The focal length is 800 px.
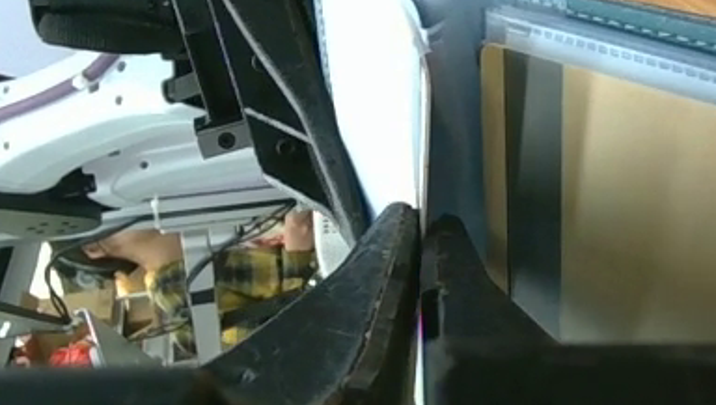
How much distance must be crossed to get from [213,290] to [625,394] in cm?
97.9

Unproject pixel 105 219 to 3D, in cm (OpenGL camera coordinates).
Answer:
(-27.0, -1.5, -91.5)

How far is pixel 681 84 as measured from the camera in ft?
0.313

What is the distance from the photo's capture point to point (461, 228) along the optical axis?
0.128 metres

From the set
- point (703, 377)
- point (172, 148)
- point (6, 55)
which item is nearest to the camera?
point (703, 377)

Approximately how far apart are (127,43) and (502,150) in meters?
0.240

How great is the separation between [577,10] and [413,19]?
3.5 centimetres

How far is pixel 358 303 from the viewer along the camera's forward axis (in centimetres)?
9.8

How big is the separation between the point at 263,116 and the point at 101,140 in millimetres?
267

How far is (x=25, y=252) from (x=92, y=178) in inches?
15.71

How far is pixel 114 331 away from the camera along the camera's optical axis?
905mm

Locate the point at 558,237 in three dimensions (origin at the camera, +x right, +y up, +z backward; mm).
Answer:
(33, -6, -130)

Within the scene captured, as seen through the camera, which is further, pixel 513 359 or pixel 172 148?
pixel 172 148

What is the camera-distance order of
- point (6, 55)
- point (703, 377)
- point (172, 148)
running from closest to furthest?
point (703, 377) < point (172, 148) < point (6, 55)

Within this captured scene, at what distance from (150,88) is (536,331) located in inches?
15.03

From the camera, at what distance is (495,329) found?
87 mm

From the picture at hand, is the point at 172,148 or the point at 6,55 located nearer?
the point at 172,148

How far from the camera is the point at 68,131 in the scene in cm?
47.6

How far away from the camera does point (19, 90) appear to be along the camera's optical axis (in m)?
0.493

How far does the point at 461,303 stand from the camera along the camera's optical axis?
9.5cm

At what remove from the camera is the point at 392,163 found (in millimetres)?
164

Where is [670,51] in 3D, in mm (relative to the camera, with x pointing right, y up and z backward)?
(40, 19, -97)
